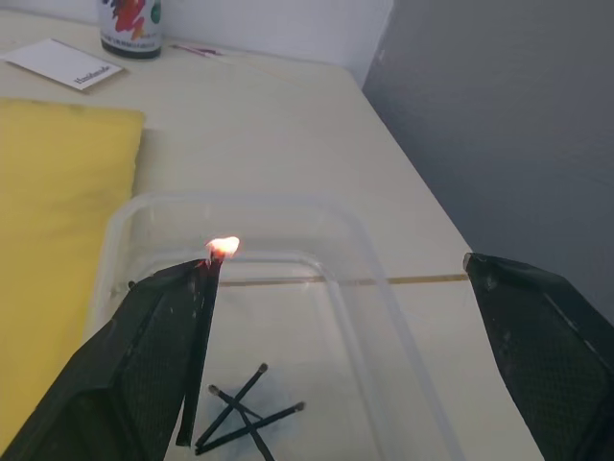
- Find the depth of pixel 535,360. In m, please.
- 0.073 meters
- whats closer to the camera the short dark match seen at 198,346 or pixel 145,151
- the short dark match seen at 198,346
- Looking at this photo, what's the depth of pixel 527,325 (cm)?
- 7.5 centimeters
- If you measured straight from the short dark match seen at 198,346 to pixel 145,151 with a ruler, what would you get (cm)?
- 25.3 centimeters
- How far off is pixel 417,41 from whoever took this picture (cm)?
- 46.3 centimeters
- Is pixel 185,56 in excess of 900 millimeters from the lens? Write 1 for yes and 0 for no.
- 0
